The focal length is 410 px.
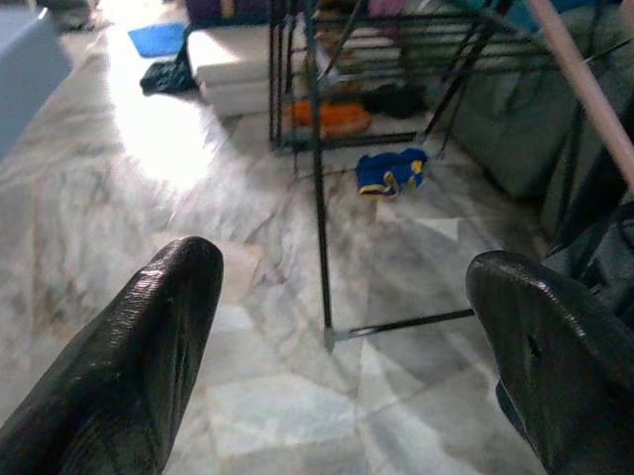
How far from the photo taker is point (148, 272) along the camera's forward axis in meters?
0.076

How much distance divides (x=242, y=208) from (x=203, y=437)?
2.144ft

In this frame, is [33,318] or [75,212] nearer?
[33,318]

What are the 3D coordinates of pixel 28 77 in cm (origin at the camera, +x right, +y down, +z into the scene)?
(-20.8, -11.4, 28.8)

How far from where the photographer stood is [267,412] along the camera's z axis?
801 mm

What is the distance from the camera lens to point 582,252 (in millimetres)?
495

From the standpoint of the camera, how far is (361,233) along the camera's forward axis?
115.7 centimetres

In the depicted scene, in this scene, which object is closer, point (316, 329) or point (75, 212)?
point (316, 329)

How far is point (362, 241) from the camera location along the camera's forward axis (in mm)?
1131

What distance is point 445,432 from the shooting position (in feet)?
2.567

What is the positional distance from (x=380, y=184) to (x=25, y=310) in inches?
39.49

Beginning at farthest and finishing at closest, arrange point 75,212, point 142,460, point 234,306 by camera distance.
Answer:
point 75,212
point 234,306
point 142,460

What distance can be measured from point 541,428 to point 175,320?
71mm

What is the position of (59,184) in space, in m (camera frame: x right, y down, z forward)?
(-0.815, -0.166, 1.265)

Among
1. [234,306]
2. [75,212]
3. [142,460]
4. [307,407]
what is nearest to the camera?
[142,460]

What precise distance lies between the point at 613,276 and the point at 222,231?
924mm

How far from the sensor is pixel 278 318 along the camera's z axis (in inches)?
37.42

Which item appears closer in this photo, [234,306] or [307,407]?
[307,407]

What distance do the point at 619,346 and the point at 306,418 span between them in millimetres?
813

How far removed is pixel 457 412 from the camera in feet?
2.658

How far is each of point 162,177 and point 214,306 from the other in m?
1.321

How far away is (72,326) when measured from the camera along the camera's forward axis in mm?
918

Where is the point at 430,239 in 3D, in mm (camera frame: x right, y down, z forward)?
(316, 8, 1146)
